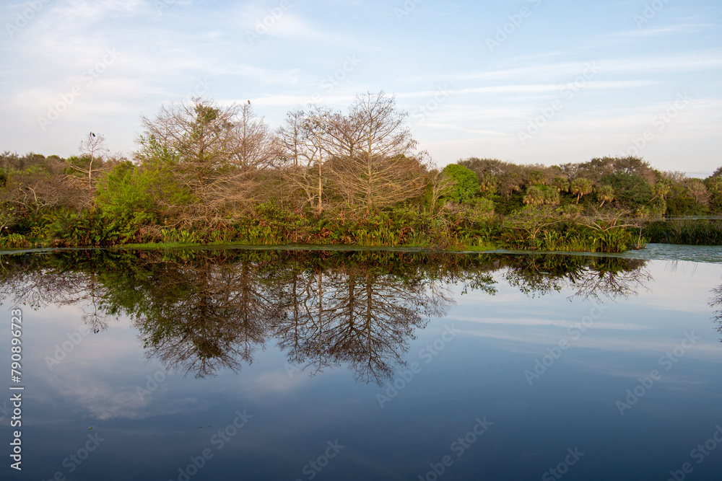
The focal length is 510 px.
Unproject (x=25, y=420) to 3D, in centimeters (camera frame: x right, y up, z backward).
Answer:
(-301, -162, -455)

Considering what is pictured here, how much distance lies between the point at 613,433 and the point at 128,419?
4279 mm

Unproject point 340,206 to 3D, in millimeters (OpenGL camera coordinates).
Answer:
(-836, 1378, -20547)

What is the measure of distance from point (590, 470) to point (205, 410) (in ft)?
10.8

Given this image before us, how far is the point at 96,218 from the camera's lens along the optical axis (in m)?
19.9

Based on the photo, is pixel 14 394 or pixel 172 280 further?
pixel 172 280

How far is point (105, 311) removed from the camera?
8945 millimetres

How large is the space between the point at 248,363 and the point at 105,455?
2251 millimetres

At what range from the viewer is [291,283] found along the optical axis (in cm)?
1136

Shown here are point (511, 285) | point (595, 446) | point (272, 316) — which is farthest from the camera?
point (511, 285)

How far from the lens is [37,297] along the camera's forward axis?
10180 mm

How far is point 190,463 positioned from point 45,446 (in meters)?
1.26

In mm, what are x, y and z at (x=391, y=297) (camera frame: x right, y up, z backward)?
(594, -1104, -9797)

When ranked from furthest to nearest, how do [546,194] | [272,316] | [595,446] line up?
1. [546,194]
2. [272,316]
3. [595,446]

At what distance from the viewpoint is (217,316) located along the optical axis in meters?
8.18

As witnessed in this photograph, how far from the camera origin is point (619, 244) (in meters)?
17.5

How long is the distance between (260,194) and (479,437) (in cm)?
1848

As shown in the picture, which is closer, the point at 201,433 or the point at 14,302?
the point at 201,433

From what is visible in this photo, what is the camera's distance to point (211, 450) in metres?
4.02

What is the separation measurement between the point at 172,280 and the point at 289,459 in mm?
8615

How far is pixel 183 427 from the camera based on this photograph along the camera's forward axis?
440 centimetres

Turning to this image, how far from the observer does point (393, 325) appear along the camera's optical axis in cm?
782

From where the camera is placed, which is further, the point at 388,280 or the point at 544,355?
the point at 388,280
